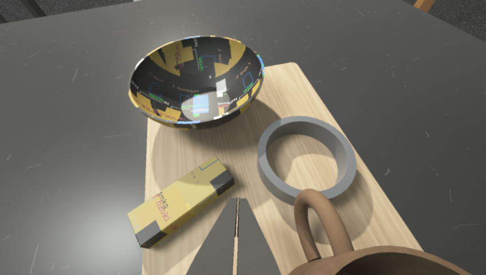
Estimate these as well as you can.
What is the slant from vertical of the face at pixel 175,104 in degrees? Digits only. 53
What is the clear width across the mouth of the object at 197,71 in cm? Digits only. 14.1
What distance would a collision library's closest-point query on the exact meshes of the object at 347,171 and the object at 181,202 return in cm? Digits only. 2.6
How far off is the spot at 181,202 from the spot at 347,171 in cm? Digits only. 14.8
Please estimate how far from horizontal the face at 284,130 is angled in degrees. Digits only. 90
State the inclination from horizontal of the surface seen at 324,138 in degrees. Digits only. 90
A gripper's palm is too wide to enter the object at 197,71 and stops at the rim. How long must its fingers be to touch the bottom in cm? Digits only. 4.9
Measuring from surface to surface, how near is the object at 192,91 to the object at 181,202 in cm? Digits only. 2.7
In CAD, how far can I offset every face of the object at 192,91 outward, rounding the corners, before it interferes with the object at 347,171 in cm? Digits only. 2.9
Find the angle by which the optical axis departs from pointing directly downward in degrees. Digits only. 34
